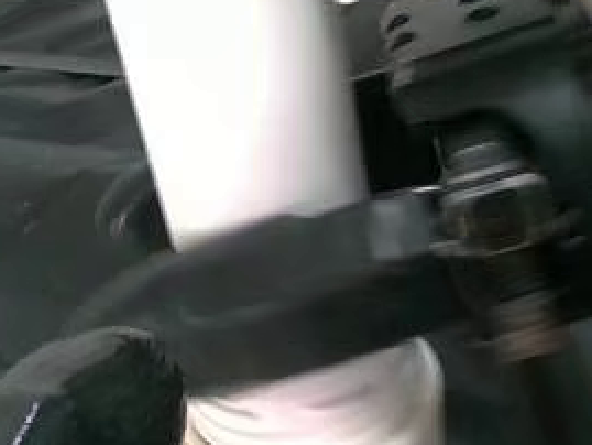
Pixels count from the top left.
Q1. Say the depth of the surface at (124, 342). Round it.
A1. about 4in

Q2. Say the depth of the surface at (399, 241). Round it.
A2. about 5in

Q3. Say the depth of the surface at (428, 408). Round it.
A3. about 7in

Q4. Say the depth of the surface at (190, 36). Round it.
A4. about 5in

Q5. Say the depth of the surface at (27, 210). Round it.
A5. about 13in

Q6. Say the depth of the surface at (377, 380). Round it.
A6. about 7in

